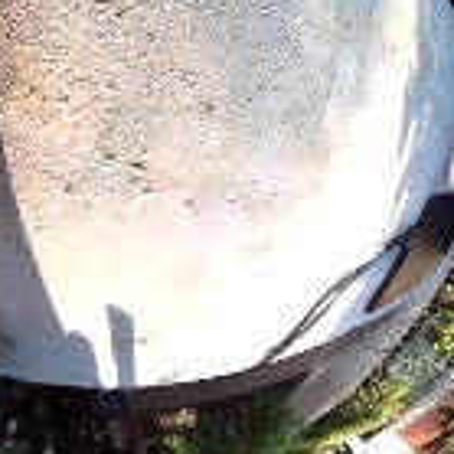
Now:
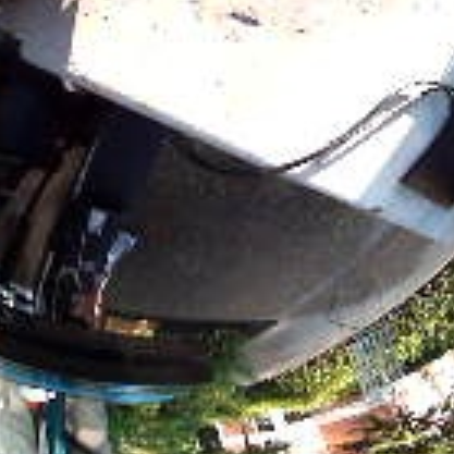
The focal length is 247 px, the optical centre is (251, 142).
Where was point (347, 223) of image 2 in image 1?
hidden
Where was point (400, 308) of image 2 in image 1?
[432, 303]
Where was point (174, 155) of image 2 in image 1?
hidden
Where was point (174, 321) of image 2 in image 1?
[212, 403]
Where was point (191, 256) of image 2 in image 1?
hidden
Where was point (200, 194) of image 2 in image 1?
hidden
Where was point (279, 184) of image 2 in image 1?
hidden
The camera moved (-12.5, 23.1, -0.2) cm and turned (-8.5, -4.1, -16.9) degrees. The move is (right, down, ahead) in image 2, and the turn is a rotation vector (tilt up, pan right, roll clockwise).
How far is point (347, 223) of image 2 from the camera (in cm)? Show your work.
Same point in image 1: hidden, so can't triangulate
Estimated depth ≈ 132.7 cm
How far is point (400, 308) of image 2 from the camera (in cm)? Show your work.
Same point in image 1: (432, 303)
Lens distortion: too large to triangulate
Estimated depth ≈ 312.7 cm
